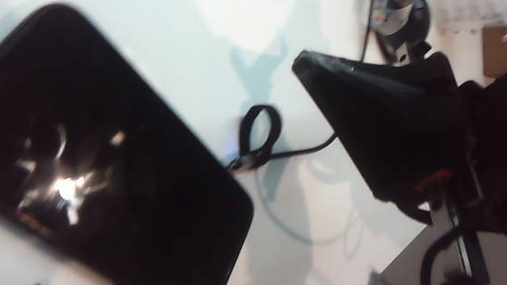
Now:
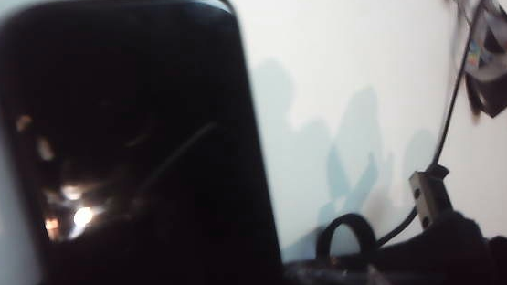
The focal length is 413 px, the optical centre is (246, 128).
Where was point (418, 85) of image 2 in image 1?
[321, 45]
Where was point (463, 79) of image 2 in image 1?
[372, 34]
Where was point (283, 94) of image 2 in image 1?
[178, 68]
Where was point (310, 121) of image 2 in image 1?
[207, 88]
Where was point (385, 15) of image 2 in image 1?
out of view
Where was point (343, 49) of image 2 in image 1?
[234, 23]
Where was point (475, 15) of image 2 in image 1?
out of view
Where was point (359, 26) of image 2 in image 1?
[249, 1]
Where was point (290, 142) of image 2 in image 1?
[189, 107]
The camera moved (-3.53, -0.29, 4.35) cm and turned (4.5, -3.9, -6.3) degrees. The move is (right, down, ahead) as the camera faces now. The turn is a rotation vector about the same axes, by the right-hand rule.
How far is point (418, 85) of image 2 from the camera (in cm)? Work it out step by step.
In image 1: (321, 45)
Lens distortion: small
Without the rotation = (321, 45) rotated by (-4.5, 3.9, 6.3) degrees = (356, 87)
Disparity in x = 356 - 418 = -62 px
Pixels from centre = 356 - 246 = 110 px
Depth = (focal length · move right - pixels from centre · move ahead) / disparity = (413 · (-3.53) - 110 · 4.35) / (-62) = (-1457.89 - 478.5) / (-62) = -1936.39 / (-62) = 31.2 cm
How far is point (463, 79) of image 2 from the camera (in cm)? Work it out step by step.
In image 1: (372, 34)
Lens distortion: small
Without the rotation = (372, 34) rotated by (-4.5, 3.9, 6.3) degrees = (409, 82)
Disparity in x = 409 - 463 = -54 px
Pixels from centre = 409 - 246 = 163 px
Depth = (focal length · move right - pixels from centre · move ahead) / disparity = (413 · (-3.53) - 163 · 4.35) / (-54) = (-1457.89 - 709.05) / (-54) = -2166.94 / (-54) = 40.1 cm
